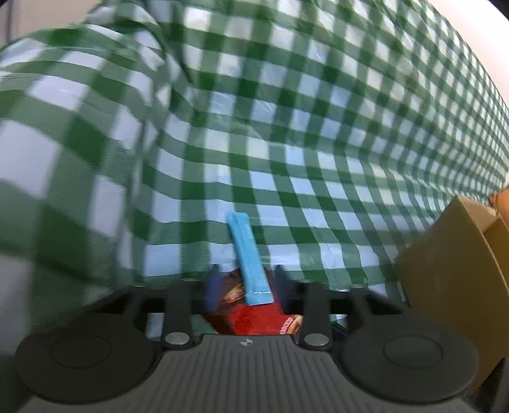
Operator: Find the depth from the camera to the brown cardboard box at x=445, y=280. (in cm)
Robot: 19.6cm.
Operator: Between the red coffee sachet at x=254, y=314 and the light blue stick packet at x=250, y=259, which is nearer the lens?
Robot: The red coffee sachet.
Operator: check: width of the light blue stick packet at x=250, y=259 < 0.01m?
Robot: No.
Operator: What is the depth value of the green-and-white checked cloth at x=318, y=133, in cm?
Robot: 35.9cm.
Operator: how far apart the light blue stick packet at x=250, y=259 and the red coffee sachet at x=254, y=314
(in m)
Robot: 0.053m.
